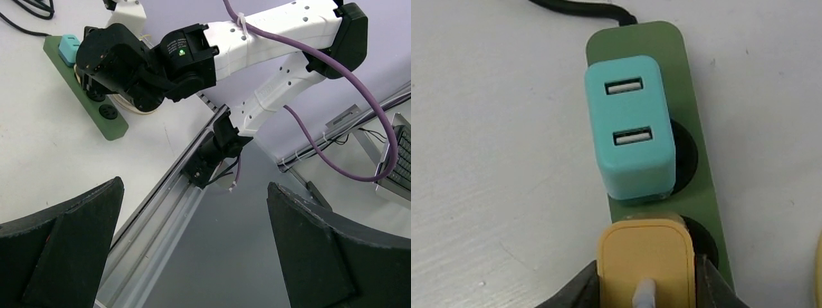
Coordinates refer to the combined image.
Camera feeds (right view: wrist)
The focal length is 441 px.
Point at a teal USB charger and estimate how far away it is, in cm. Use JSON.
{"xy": [629, 125], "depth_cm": 13.6}
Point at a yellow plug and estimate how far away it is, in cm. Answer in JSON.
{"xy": [647, 271], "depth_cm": 13.1}
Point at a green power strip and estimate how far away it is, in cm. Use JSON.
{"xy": [635, 41], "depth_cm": 19.4}
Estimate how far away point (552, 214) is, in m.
0.207
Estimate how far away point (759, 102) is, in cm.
22.5
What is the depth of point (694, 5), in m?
0.234
